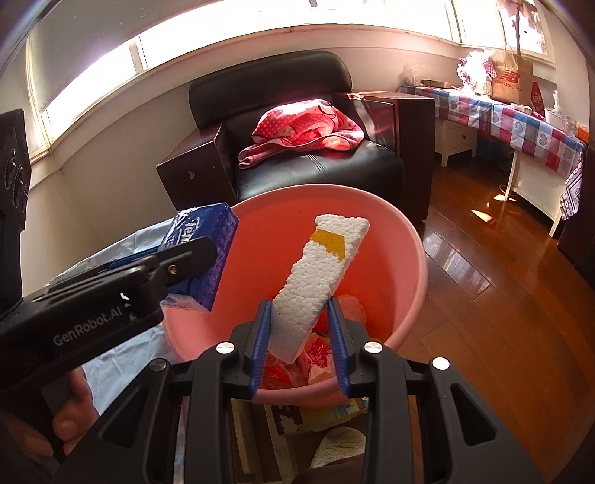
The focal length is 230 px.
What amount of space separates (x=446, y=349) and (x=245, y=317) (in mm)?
581

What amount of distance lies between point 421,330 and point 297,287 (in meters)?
0.63

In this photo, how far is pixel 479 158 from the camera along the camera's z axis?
129.1 centimetres

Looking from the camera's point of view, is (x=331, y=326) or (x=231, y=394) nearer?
(x=231, y=394)

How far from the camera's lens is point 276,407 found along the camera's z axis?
0.936ft

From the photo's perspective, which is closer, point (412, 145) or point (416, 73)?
point (412, 145)

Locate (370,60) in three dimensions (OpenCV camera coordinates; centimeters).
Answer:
(47.1, -119.8, 107.3)

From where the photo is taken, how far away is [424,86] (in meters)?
1.11

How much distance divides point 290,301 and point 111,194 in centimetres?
152.1

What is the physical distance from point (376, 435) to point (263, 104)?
1.13 m

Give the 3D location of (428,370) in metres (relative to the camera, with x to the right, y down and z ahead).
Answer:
(0.045, 0.043, 0.062)

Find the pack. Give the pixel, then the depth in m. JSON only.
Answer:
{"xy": [215, 226], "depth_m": 0.142}

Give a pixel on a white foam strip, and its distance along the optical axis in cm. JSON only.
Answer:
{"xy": [319, 275], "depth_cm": 12.6}

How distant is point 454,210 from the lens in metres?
0.93

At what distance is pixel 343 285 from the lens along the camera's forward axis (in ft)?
1.00

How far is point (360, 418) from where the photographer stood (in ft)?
1.44

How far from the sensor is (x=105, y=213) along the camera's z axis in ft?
3.60

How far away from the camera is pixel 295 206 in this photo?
10.56 inches

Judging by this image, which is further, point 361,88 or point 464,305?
point 361,88
